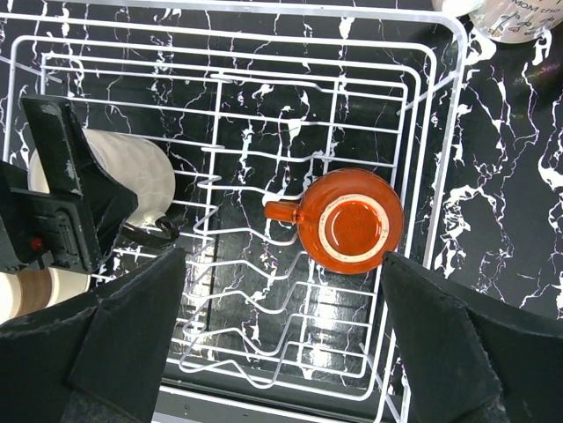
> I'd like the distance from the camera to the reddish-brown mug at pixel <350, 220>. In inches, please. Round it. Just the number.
10
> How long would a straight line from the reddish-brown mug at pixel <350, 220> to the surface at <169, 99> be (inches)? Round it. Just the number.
9
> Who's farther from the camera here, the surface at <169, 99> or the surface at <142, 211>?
surface at <169, 99>
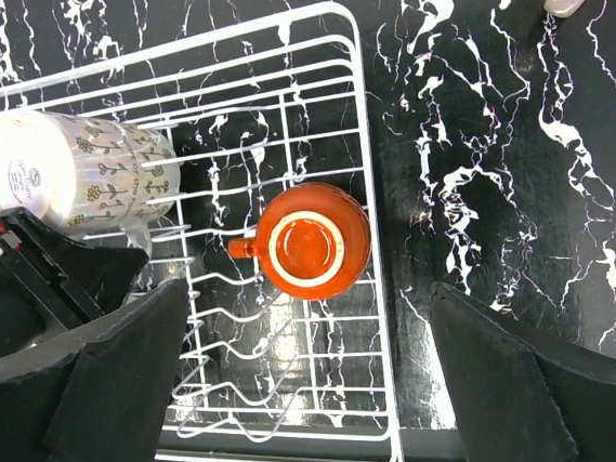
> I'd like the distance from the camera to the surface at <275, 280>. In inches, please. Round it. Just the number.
11
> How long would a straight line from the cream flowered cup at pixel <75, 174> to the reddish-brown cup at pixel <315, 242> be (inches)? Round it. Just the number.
6
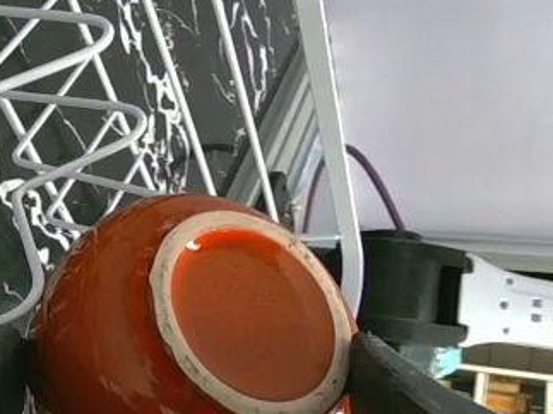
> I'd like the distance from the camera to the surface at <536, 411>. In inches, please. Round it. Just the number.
149
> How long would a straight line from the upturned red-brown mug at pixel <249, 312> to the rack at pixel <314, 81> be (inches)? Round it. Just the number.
6
